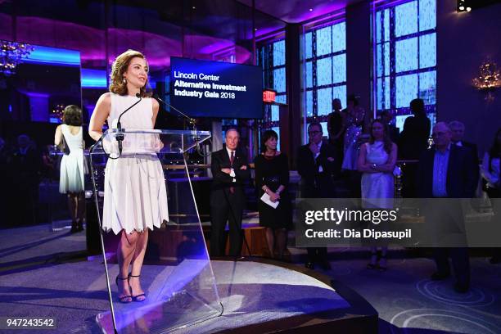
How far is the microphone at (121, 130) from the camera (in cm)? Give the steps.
Opposite edges: (140, 96), (118, 154)
Real size across the line of sight ≈ 23.6 cm
Size in the image = √((140 − 118)² + (154 − 96)²) = 62 px
Focal length ≈ 380 px
Depth = focal length × real size ÷ size in the image = 380 × 23.6 ÷ 62 = 144.6 cm
